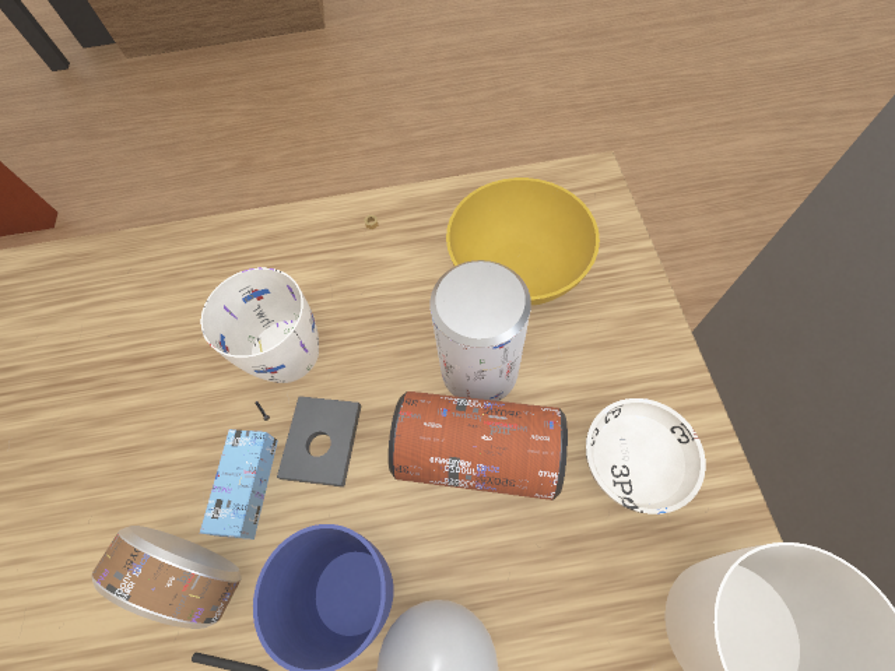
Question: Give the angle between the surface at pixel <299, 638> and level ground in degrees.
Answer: 84

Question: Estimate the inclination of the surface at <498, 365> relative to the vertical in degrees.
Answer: 0

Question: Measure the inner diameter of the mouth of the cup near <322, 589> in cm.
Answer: 7.0

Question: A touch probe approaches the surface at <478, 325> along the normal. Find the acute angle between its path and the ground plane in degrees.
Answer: 90

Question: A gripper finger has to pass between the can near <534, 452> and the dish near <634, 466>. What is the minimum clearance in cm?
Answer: 2.0

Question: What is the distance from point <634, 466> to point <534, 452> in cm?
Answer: 10.2

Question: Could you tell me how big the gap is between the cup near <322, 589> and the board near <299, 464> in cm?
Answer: 4.4

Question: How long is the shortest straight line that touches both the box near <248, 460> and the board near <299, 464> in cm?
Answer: 1.0

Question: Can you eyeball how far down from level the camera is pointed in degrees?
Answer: 63

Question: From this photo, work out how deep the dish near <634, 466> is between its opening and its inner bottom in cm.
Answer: 1.5

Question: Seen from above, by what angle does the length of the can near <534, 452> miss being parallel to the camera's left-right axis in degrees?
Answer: 8

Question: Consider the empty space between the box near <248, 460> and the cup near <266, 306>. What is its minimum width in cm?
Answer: 4.3

